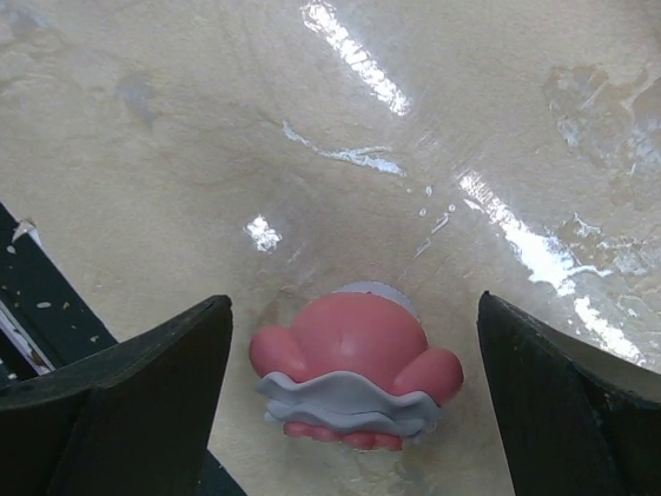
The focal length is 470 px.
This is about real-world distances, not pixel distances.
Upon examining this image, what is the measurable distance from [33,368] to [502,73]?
21.2 centimetres

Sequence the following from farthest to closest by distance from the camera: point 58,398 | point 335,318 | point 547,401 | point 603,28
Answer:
point 603,28 > point 335,318 > point 547,401 > point 58,398

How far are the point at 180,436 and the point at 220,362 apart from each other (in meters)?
0.032

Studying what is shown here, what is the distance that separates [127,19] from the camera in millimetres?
179

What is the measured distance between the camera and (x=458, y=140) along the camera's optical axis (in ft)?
0.522

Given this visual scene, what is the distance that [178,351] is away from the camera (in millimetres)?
106

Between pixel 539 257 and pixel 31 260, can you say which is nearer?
pixel 539 257

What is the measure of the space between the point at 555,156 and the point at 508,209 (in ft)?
0.078

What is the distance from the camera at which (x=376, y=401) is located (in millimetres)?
107

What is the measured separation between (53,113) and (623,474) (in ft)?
0.693

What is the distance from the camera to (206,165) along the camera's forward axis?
0.575ft

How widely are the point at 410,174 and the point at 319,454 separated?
4.21 inches

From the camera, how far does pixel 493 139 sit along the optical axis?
15.7cm

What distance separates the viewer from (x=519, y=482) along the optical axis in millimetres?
108

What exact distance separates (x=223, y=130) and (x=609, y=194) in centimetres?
13.8

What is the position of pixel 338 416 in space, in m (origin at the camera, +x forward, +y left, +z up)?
(0.109, -0.002, -0.040)

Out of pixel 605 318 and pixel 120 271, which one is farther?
pixel 120 271

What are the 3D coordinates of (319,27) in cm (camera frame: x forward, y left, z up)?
(16.7, 0.4, 7.9)

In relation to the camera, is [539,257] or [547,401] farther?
[539,257]

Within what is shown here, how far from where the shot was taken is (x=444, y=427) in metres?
0.162

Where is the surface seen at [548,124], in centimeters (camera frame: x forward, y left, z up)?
(15.4, -7.4, 4.2)

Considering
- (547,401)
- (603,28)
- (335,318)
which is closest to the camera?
(547,401)

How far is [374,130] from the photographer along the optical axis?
16.4 centimetres
